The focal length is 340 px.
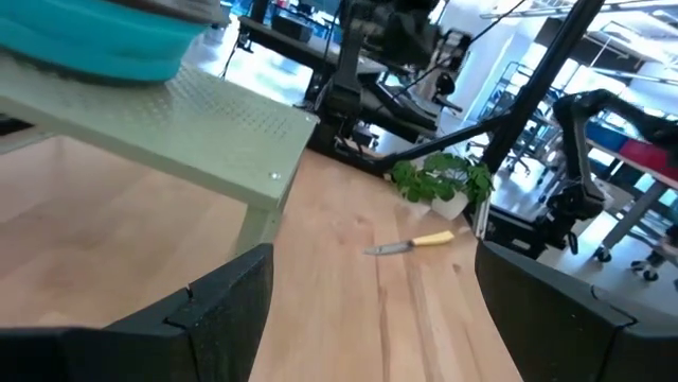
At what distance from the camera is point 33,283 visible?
0.271 m

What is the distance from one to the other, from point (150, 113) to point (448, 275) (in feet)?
1.489

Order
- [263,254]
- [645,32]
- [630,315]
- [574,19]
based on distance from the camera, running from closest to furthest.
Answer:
[630,315] → [263,254] → [574,19] → [645,32]

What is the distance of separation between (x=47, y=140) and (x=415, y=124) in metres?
0.935

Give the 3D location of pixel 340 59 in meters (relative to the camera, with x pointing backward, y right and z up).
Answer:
(-0.729, -0.002, 0.286)

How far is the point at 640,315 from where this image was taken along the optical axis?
0.061 meters

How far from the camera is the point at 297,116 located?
0.398 metres

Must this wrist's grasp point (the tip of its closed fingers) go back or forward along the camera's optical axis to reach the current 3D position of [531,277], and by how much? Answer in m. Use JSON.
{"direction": "back", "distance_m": 0.030}

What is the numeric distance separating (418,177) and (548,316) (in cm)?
63.4

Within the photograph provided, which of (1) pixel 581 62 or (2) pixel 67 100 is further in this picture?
(1) pixel 581 62

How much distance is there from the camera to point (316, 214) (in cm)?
53.3

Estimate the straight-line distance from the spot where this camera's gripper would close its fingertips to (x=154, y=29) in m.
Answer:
0.240

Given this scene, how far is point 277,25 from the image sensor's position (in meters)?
1.173

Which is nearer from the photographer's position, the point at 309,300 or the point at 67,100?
the point at 67,100

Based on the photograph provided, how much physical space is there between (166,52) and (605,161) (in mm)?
4819

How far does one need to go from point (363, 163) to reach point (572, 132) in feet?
1.603

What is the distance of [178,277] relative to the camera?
332 mm

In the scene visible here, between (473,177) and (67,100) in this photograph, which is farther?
(473,177)

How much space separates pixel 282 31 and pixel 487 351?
1.134 m

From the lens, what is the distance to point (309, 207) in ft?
1.789

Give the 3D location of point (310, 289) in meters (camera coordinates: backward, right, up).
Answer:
(-0.389, -0.035, -0.107)

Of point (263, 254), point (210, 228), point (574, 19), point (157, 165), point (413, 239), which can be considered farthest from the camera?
point (574, 19)

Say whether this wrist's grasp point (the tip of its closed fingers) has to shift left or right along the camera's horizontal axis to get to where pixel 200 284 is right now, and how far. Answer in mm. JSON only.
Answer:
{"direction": "left", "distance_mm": 41}

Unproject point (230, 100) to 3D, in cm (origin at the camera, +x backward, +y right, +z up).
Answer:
(-35.3, -11.5, 9.7)

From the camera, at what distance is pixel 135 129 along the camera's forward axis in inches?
8.88

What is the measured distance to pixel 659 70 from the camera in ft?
12.895

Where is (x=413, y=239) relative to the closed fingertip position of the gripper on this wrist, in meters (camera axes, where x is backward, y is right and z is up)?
(-0.460, 0.109, -0.055)
